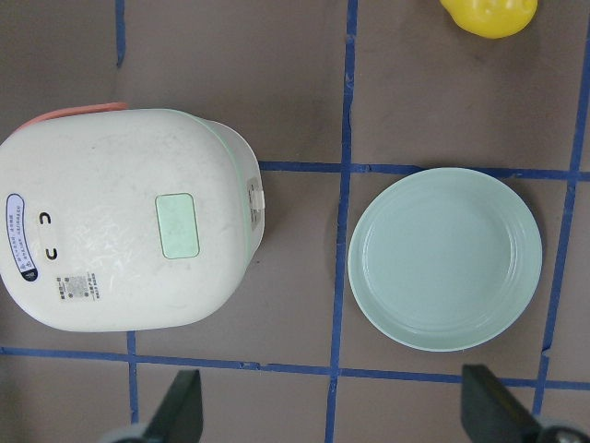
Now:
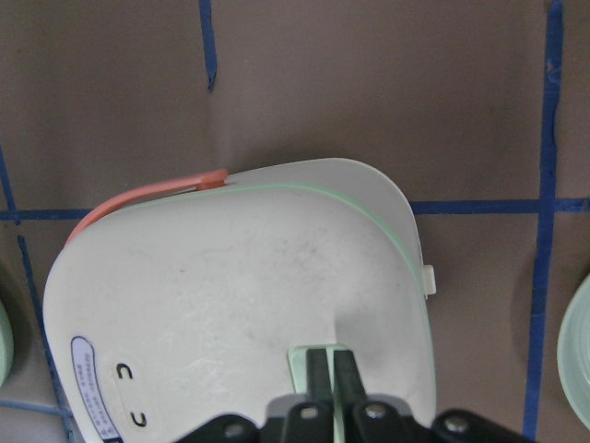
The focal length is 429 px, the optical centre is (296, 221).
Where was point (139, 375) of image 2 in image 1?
[55, 219]
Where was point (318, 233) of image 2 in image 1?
[178, 129]
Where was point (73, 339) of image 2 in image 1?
[9, 196]
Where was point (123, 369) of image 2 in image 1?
[44, 217]
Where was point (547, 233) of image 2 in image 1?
[345, 186]
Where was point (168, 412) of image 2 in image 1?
[73, 245]
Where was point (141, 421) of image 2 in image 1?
[53, 254]
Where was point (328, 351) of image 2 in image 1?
[179, 196]
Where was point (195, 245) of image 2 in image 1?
[103, 132]
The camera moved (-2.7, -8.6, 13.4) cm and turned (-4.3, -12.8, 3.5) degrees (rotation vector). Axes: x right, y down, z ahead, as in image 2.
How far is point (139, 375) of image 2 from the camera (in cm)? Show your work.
Match in image 1: (55, 219)
Lens distortion: small
Without the rotation = (55, 219) rotated by (4.3, 12.8, -3.5) degrees = (168, 199)
Parallax in y = 199 - 375 = -176 px
Pixels from centre = 199 - 221 = -22 px
Depth = (focal length · move down - pixels from centre · move ahead) / parallax = (429 · (-8.6) - (-22) · 13.4) / (-176) = (-3689.4 - (-294.8)) / (-176) = -3394.6 / (-176) = 19.3 cm
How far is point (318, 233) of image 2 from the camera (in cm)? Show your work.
Match in image 1: (178, 129)
Lens distortion: small
Without the rotation = (178, 129) rotated by (4.3, 12.8, -3.5) degrees = (269, 103)
Parallax in y = 103 - 233 = -130 px
Pixels from centre = 103 - 221 = -118 px
Depth = (focal length · move down - pixels from centre · move ahead) / parallax = (429 · (-8.6) - (-118) · 13.4) / (-130) = (-3689.4 - (-1581.2)) / (-130) = -2108.2 / (-130) = 16.2 cm
